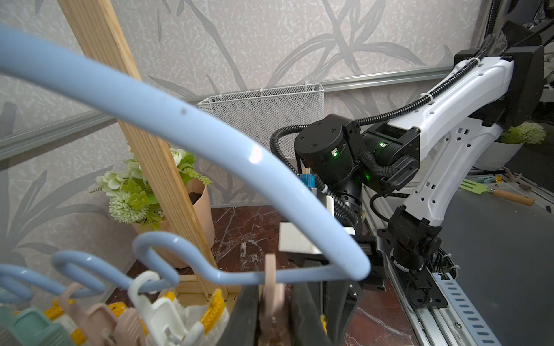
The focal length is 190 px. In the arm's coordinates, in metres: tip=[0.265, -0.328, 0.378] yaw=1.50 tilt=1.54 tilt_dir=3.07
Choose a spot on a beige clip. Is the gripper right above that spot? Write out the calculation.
Beige clip: at (271, 296)
Spot straight below the gripper: (276, 281)
Offset right in the picture: about 0.000 m
Offset up in the picture: about -0.016 m
Picture right, in the arm's axes = (cos(yaw), sin(yaw)) = (cos(1.50), sin(1.50)) = (0.071, 0.997)
Picture up, in the arm's axes = (-sin(yaw), cos(yaw)) = (-0.997, 0.071)
Move = offset right * picture right + offset up * picture up = 0.000 * (0.071, 0.997) + (-0.016) * (-0.997, 0.071) = (0.016, -0.001) m
Target = tip + move = (0.265, -0.328) + (0.016, -0.001) = (0.281, -0.329) m
Length of the move = sqrt(0.016^2 + (-0.001)^2) = 0.016 m
Lined up (within 0.02 m)? 0.016 < 0.02, so yes
